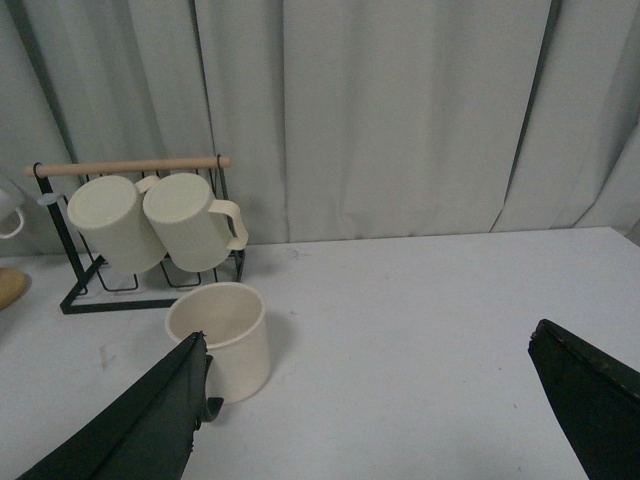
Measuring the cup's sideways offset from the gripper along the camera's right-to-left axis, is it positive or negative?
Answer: positive
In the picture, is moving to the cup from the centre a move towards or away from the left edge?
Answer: towards
